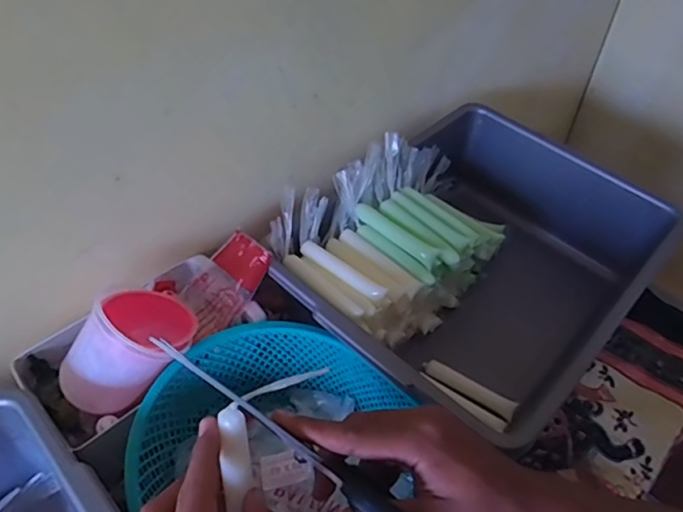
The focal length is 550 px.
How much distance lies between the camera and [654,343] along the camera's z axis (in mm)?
627

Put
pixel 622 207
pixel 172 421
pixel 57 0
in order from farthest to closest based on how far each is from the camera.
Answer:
1. pixel 622 207
2. pixel 172 421
3. pixel 57 0

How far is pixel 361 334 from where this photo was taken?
18.72 inches

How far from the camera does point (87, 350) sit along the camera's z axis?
453 mm

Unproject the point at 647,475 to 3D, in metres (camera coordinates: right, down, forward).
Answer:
(0.299, 0.214, 0.521)

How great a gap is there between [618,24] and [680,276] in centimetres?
50.9

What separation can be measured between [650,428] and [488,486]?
0.334 m

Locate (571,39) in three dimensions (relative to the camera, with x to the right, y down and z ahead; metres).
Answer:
(0.380, -0.356, 0.898)

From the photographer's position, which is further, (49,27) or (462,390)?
(462,390)

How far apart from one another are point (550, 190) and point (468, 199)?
0.112 m

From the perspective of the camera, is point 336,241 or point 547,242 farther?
point 547,242

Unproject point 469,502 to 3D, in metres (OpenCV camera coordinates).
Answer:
(0.074, 0.141, 0.311)

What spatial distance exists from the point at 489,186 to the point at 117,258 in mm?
480

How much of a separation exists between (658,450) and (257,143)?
1.648 ft

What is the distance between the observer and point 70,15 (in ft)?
1.244

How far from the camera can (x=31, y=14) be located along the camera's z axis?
0.364m

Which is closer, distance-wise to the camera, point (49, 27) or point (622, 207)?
point (49, 27)

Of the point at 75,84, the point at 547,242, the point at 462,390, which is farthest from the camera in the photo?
the point at 547,242

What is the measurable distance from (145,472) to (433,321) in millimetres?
326

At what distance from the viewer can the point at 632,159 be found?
1049 mm

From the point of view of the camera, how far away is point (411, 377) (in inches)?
17.92

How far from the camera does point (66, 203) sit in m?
0.451

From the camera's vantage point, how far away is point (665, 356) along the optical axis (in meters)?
0.615
